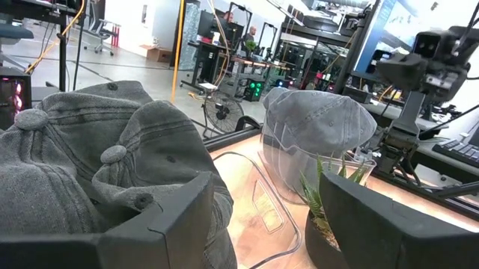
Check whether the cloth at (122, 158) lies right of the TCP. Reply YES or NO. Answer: NO
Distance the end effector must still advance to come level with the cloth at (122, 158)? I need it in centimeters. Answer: 5.3 cm
